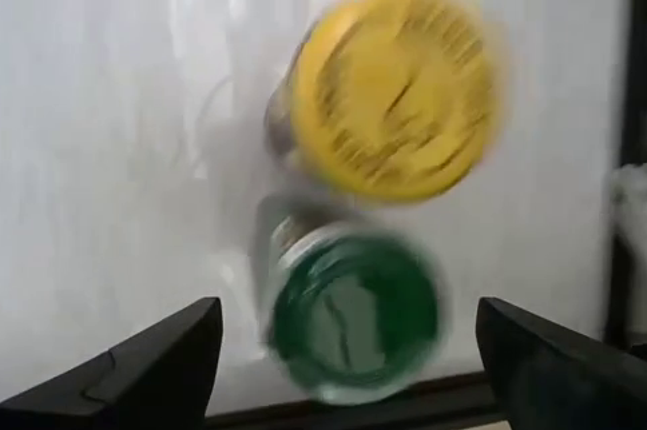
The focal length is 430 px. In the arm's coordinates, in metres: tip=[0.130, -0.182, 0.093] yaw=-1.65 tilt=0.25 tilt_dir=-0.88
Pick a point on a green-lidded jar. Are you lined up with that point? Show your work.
Green-lidded jar: pixel (345, 279)
Where the gripper would land: (355, 319)
Error right in the picture ≈ -0.004 m
Error up in the picture ≈ 0.012 m
Picture right, in the arm's axes = (cos(yaw), sin(yaw)) = (cos(-1.65), sin(-1.65)) = (-0.079, -0.997)
Picture up, in the arm's axes = (-sin(yaw), cos(yaw)) = (0.997, -0.079)
Move = error right * picture right + error up * picture up = -0.004 * (-0.079, -0.997) + 0.012 * (0.997, -0.079) = (0.012, 0.003) m
Target = tip + move = (0.130, -0.182) + (0.012, 0.003) = (0.142, -0.179) m
Length of the move = sqrt(0.012^2 + 0.003^2) = 0.012 m
Lined up (within 0.02 m)? 0.012 < 0.02, so yes
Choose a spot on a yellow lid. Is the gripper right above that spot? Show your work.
Yellow lid: pixel (393, 102)
Where the gripper would land: (355, 319)
Error right in the picture ≈ 0.006 m
Error up in the picture ≈ 0.052 m
Picture right, in the arm's axes = (cos(yaw), sin(yaw)) = (cos(-1.65), sin(-1.65)) = (-0.079, -0.997)
Picture up, in the arm's axes = (-sin(yaw), cos(yaw)) = (0.997, -0.079)
Move = error right * picture right + error up * picture up = 0.006 * (-0.079, -0.997) + 0.052 * (0.997, -0.079) = (0.051, -0.010) m
Target = tip + move = (0.130, -0.182) + (0.051, -0.010) = (0.181, -0.192) m
Length of the move = sqrt(0.051^2 + (-0.010)^2) = 0.052 m
Lined up (within 0.02 m)? 0.052 >= 0.02, so no
